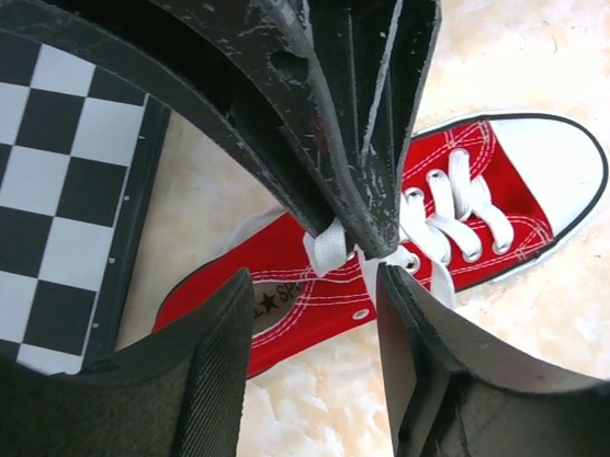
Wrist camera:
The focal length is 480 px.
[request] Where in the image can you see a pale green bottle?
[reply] Pale green bottle not found.
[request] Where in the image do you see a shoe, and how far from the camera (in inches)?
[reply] column 495, row 190, 9 inches
